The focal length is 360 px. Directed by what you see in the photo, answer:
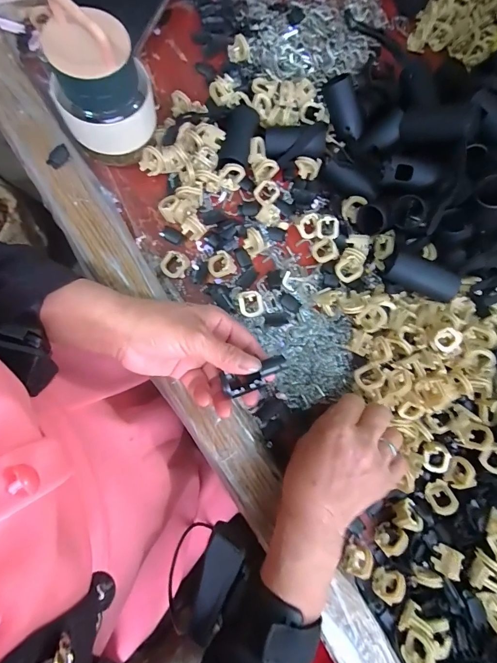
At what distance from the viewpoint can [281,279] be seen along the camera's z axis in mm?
352

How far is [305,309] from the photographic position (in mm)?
348

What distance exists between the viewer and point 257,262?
0.35 metres

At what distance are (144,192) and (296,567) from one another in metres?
0.34

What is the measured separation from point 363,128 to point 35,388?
1.269 ft

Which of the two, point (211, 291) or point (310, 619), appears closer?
point (310, 619)

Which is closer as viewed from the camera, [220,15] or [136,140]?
[136,140]

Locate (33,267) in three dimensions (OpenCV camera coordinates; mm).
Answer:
(-144, -44, 242)

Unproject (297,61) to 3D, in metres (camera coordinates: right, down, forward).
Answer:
(0.053, -0.293, 0.360)

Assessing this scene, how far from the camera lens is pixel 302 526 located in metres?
0.26

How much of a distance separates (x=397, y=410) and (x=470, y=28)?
45.6 centimetres

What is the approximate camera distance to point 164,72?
0.37 metres

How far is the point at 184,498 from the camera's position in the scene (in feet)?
1.26

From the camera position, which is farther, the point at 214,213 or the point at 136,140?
the point at 214,213

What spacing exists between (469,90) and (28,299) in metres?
0.41

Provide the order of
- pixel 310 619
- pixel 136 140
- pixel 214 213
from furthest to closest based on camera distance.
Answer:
1. pixel 214 213
2. pixel 136 140
3. pixel 310 619

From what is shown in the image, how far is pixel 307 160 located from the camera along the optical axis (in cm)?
34.8

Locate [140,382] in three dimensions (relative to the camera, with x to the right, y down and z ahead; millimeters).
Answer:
(-109, 49, 376)

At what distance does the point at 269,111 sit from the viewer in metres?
0.35

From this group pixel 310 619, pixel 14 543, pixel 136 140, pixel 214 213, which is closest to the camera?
pixel 14 543

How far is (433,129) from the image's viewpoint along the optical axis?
0.31 meters

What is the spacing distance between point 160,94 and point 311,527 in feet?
1.40

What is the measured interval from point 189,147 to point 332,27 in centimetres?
22.1
